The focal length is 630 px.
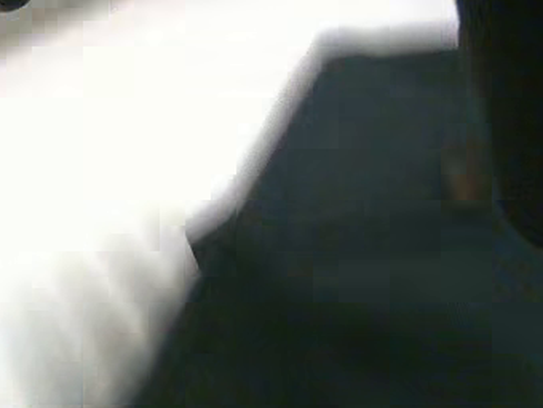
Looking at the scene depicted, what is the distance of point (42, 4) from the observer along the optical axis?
25.31 inches

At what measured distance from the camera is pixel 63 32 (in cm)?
61.6

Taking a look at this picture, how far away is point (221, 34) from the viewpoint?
0.494m

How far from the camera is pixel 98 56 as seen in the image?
1.745ft

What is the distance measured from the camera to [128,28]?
571mm

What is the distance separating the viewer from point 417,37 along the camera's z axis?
1.330 feet

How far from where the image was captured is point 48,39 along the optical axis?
2.013ft

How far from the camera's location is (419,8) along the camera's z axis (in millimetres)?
434

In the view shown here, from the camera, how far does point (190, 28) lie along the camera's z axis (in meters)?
0.525
